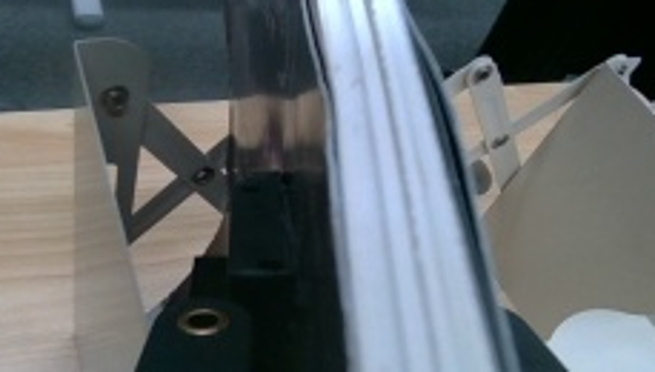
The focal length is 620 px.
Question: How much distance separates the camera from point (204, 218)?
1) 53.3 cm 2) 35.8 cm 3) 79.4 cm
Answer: 2

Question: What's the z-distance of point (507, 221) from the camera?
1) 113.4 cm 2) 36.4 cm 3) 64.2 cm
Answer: 2

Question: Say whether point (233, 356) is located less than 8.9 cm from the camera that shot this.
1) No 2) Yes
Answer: 2

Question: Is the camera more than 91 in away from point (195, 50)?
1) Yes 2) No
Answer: 2

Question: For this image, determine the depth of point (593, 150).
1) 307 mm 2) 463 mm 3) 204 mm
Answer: 1

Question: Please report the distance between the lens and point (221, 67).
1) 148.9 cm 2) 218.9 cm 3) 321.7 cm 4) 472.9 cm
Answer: 1

